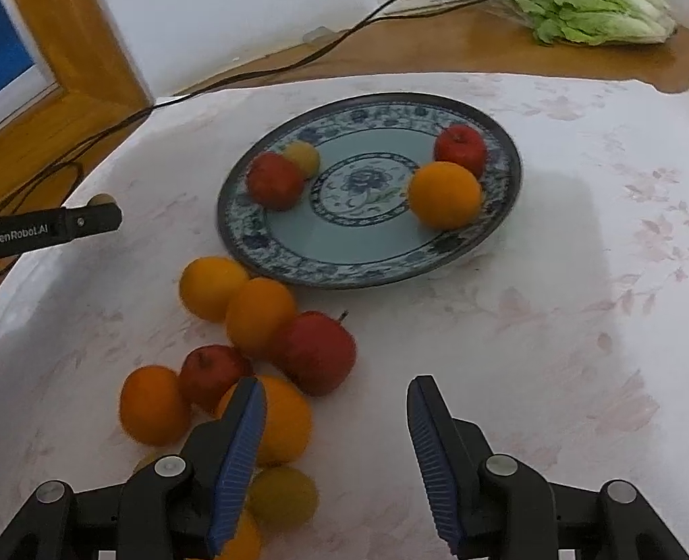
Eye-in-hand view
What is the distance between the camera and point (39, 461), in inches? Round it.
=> 7
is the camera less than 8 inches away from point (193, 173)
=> Nope
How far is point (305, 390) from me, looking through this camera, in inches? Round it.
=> 6
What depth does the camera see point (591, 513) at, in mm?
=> 62
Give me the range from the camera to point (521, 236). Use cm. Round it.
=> 19
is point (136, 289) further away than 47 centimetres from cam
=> Nope
